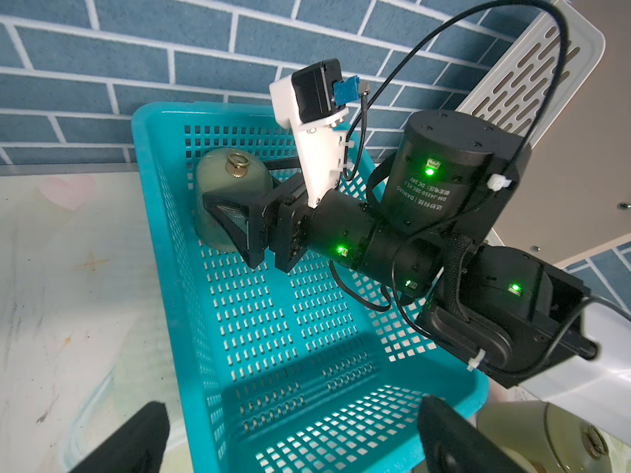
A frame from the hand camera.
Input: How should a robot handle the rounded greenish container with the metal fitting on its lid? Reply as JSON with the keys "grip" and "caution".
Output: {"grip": "hold it firmly but gently around its sides", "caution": "keep it upright and avoid knocking it against hard surfaces"}
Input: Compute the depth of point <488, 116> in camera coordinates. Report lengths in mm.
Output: Around 406 mm.
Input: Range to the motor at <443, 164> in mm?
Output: Around 145 mm.
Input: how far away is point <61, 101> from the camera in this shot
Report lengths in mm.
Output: Around 266 mm.
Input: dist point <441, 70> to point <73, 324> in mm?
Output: Around 574 mm.
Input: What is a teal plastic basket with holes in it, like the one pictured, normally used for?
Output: Holding and storing items
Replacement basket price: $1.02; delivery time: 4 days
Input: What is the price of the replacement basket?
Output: The replacement basket costs $1.02.
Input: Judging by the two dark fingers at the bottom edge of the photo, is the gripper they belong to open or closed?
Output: Open
